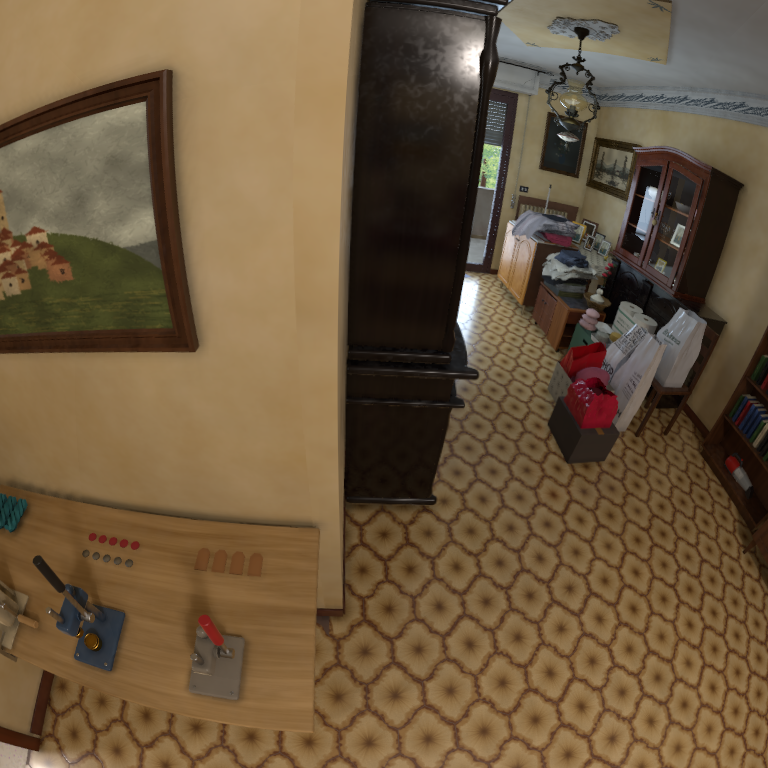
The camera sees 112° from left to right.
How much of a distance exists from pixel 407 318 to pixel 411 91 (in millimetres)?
790

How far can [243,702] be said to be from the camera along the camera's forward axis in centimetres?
62.3

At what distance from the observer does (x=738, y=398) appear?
6.952 ft

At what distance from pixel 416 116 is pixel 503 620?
6.596ft

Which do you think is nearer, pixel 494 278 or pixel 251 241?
pixel 251 241

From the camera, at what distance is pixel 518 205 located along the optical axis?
14.811ft

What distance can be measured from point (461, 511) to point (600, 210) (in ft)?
13.931

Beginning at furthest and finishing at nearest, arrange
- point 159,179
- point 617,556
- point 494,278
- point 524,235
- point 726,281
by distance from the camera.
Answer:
point 494,278 → point 524,235 → point 726,281 → point 617,556 → point 159,179

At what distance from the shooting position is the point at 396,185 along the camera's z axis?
3.713 feet

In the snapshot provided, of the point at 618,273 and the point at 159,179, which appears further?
the point at 618,273

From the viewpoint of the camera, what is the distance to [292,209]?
0.563m

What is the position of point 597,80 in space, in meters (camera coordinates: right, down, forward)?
(2.451, -3.485, 3.092)

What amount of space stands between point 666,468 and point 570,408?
96.8 cm

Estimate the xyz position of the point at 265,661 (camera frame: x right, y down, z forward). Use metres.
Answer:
(-0.270, 0.633, 0.714)

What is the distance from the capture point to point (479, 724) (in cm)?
112.3

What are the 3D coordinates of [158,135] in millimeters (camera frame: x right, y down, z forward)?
(-345, -380, 449)

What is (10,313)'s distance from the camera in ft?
1.933

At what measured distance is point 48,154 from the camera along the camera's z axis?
1.393 ft

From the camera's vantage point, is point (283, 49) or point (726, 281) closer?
point (283, 49)

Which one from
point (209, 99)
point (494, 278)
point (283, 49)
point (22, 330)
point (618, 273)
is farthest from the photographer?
point (494, 278)

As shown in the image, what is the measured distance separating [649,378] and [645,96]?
3256mm

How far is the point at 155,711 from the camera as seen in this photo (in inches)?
39.67

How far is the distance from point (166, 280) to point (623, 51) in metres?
3.568
